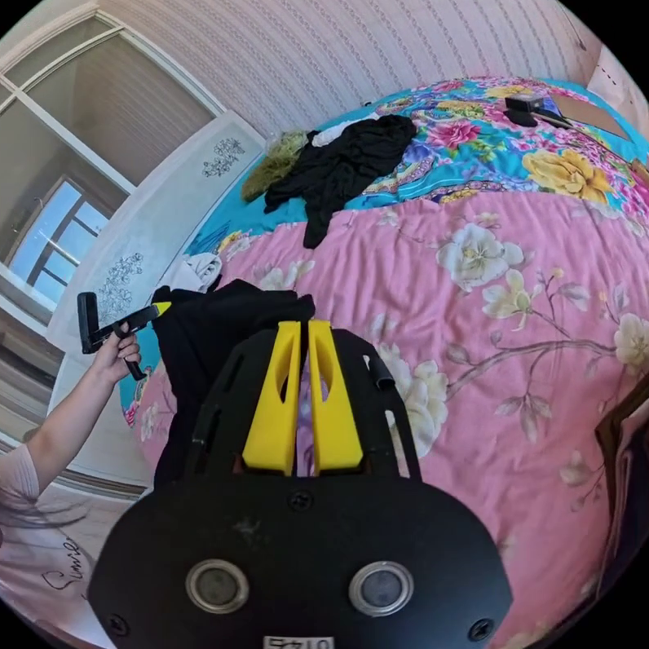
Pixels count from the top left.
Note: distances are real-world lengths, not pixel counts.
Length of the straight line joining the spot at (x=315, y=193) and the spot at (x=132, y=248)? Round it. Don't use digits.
one hundred four centimetres
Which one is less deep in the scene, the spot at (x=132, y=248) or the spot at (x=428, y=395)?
the spot at (x=428, y=395)
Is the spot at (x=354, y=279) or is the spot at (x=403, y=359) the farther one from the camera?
the spot at (x=354, y=279)
